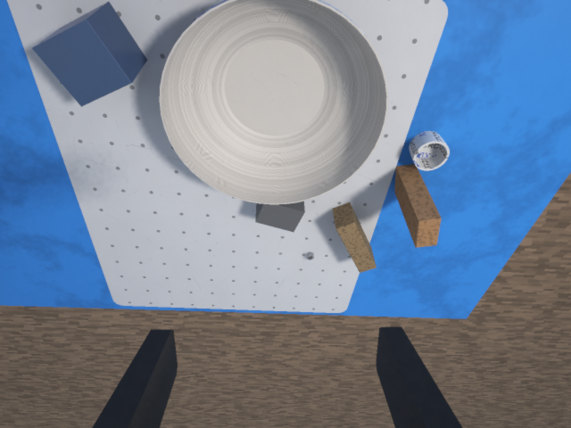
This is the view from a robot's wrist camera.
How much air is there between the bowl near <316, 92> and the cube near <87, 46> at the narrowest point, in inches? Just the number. 0.8
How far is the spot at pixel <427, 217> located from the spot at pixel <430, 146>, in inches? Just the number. 3.3
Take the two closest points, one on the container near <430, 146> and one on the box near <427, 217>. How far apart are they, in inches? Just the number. 0.2
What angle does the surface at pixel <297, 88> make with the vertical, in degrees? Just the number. 90
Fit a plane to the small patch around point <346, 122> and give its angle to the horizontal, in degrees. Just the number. 36
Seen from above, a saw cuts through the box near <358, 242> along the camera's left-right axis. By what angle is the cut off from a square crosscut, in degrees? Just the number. 24
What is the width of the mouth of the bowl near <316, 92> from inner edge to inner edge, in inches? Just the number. 6.8
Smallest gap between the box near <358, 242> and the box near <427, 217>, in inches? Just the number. 1.9
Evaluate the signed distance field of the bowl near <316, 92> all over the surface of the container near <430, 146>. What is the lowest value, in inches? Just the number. 2.4
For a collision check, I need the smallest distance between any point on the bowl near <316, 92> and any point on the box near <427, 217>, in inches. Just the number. 2.5
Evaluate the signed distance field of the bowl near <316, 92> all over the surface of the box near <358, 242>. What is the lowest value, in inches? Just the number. 2.6
